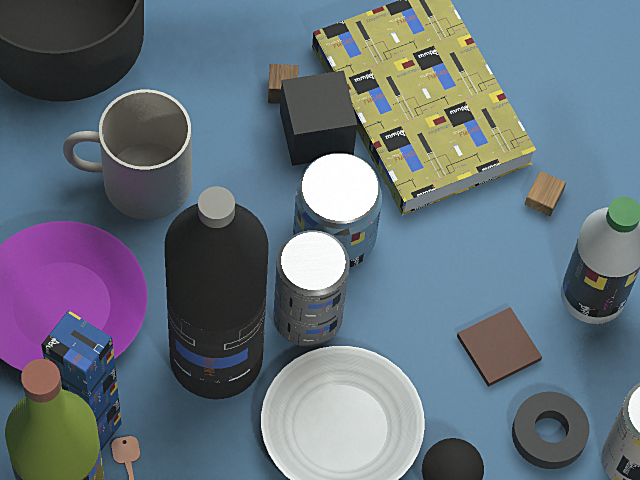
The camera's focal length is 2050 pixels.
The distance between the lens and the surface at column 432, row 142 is 202 cm.
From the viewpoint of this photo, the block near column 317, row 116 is 199 cm away.
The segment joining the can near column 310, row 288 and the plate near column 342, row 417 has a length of 14 cm.
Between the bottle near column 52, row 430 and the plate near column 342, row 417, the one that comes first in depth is the bottle.
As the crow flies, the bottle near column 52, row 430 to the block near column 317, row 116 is 48 cm.
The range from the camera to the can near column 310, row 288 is 184 cm.
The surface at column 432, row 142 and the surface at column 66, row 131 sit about 36 cm from each other.
